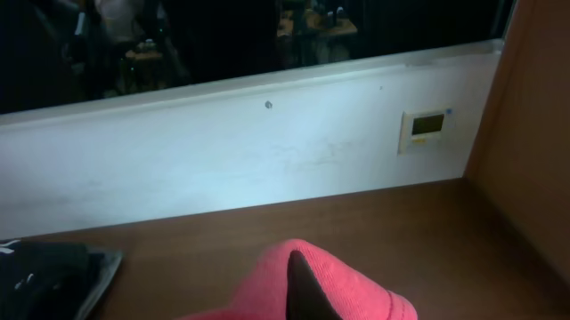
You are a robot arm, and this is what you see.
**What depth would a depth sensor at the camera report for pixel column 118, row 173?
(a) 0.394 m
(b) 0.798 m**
b

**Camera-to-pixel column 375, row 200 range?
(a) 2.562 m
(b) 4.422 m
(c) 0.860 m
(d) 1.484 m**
c

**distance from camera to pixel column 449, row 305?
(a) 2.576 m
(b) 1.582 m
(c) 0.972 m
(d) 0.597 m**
d

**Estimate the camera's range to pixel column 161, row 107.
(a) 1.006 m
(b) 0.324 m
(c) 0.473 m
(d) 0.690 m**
d

